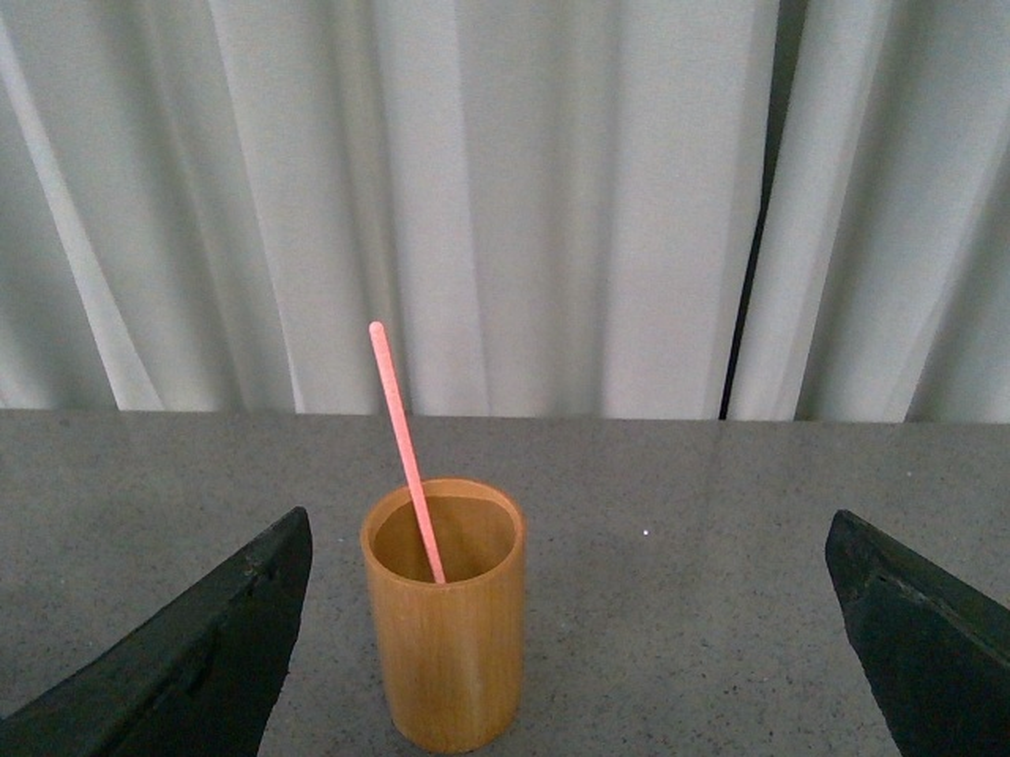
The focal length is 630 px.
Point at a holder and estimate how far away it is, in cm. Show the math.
Location: (445, 630)
Opposite edges: (373, 615), (523, 615)
Apparent size = 523 − 373 = 150 px
True size ≈ 7.3 cm
Depth = focal length × true size / apparent size = 630 × 7.3 / 150 = 30.7 cm
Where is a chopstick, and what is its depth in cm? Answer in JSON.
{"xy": [404, 442], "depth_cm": 32.9}
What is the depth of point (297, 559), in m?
0.094
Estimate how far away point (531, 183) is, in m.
0.527
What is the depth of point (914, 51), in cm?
48.2
